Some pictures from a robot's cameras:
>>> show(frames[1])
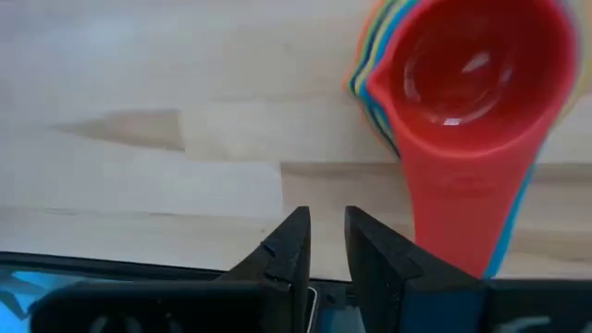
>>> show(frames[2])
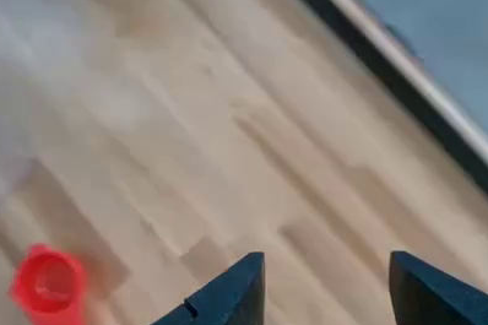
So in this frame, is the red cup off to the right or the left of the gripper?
left
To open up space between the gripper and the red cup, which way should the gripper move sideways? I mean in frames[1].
left
